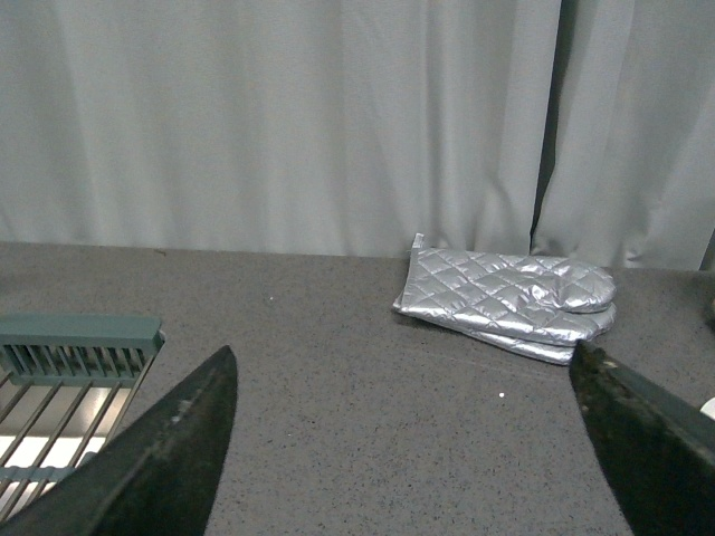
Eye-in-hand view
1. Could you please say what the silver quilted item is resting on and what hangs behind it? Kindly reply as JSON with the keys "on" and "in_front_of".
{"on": "dark speckled surface", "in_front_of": "grey curtain"}
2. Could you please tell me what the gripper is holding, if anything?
Nothing; it's empty.
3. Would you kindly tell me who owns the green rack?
Sorry, the photo can't show that.
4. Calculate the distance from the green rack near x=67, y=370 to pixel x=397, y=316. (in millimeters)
I'd say 376 mm.
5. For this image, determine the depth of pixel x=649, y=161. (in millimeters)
590 mm or so.
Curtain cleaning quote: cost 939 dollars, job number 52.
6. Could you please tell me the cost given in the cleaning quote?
The cost given in the quote is 939 dollars.
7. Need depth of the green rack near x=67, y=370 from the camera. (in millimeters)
Depth: 484 mm.
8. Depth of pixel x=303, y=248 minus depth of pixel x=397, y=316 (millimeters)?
Looks like 119 mm.
